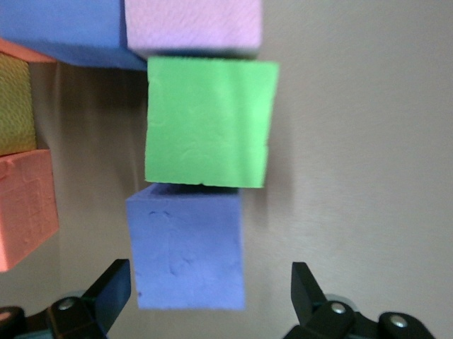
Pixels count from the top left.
> Suppose this picture is shown in an ordinary, unmirrored preview. Does the pink block near x=29, y=218 appear on the right or left side of the green block near x=209, y=105?
Left
> Putting the pink block near x=29, y=218 and the green block near x=209, y=105 in a lunchbox without changing their sideways order in the image, on which side does the pink block near x=29, y=218 end up: left or right?
Left
> Trimming the picture strip by strip from its bottom, does the pink block near x=29, y=218 survive longer than the green block near x=209, y=105?
No
